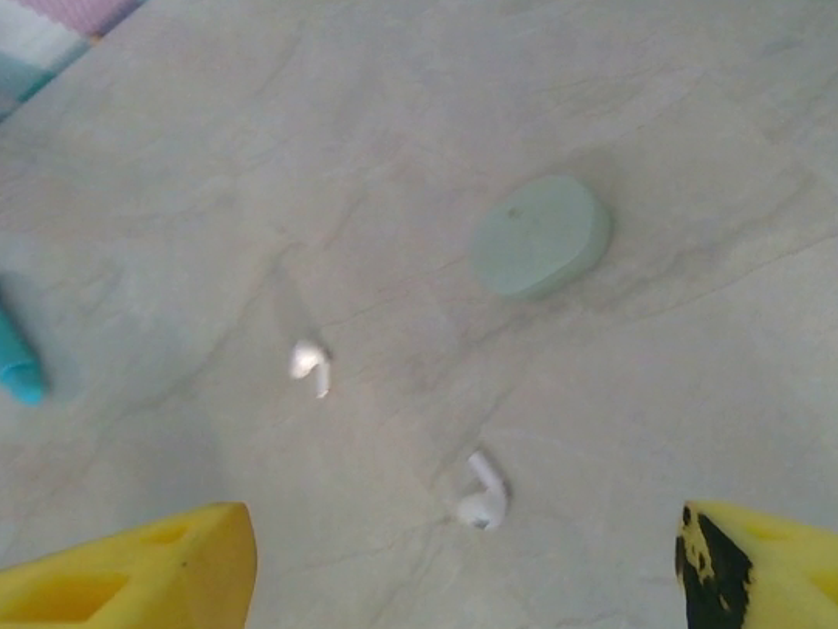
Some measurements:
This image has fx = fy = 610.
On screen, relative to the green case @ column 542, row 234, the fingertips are lower.
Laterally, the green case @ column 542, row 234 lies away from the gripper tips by 0.033 m to the right.
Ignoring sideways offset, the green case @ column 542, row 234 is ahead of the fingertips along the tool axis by 0.159 m.
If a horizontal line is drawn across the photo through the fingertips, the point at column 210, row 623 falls below it.
